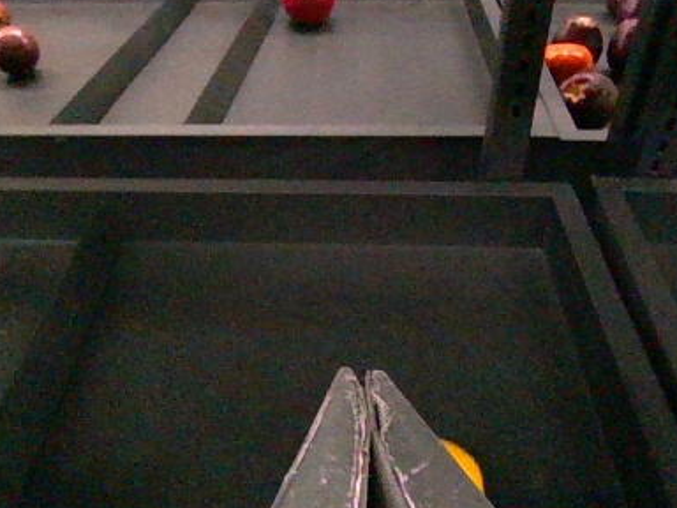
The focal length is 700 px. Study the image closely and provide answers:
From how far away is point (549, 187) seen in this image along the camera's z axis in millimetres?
775

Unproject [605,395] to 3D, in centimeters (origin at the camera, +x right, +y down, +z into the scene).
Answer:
(22.8, 12.1, 61.4)

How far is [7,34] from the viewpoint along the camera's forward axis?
1.139m

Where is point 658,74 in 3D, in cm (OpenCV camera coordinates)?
(32.5, -18.2, 72.3)

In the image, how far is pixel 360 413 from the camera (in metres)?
0.087

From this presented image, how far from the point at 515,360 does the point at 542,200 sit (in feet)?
0.631

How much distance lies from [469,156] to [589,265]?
0.202 meters

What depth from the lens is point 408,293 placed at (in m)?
0.741

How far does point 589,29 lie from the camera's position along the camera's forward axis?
3.852 ft

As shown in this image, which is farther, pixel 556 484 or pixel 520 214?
pixel 520 214

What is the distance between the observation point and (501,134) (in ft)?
2.559

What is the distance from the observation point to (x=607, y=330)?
24.87 inches

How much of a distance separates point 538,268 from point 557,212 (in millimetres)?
65

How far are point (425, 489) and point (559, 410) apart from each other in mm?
591

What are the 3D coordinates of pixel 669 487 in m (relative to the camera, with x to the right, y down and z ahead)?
(0.230, 0.163, 0.502)

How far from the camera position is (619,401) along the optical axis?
0.586 meters

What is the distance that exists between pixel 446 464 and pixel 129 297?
690mm

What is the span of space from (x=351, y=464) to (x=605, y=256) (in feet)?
2.280

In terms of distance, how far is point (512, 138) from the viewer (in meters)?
0.782
